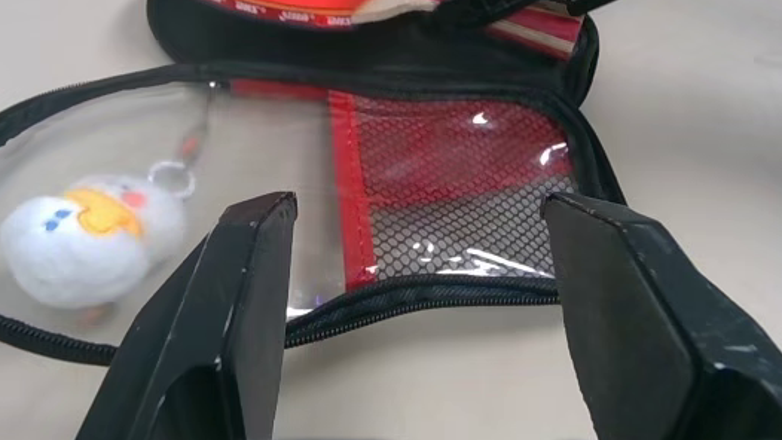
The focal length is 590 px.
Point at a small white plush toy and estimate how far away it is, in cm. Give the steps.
Position in the image: (81, 247)
Endpoints: (12, 273), (183, 208)
Size in pixels = √((183 - 12)² + (273 - 208)²) = 183 px
True size ≈ 6.3 cm
Distance from the camera = focal length · true size / size in pixels = 590 · 6.3 / 183 = 20.3 cm
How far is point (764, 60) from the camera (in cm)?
32.5
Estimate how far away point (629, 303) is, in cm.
7.3
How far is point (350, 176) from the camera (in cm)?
24.8
